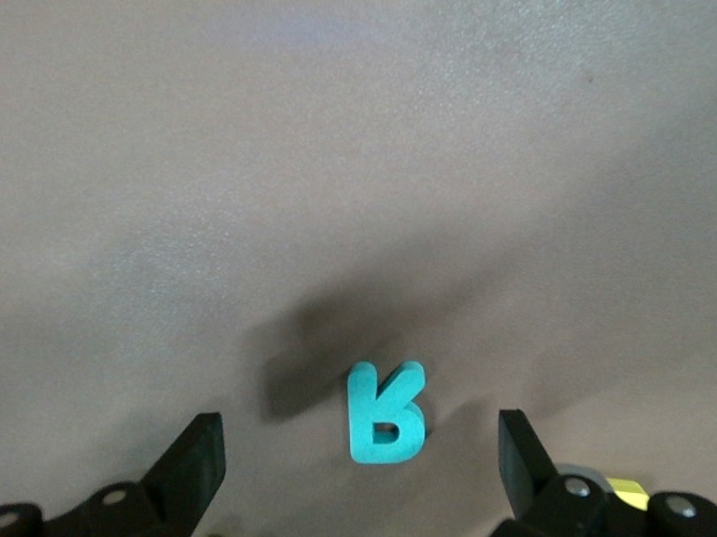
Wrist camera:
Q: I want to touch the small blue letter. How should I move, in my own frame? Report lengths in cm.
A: Right: 0.8 cm, up: 0.6 cm, back: 0.4 cm
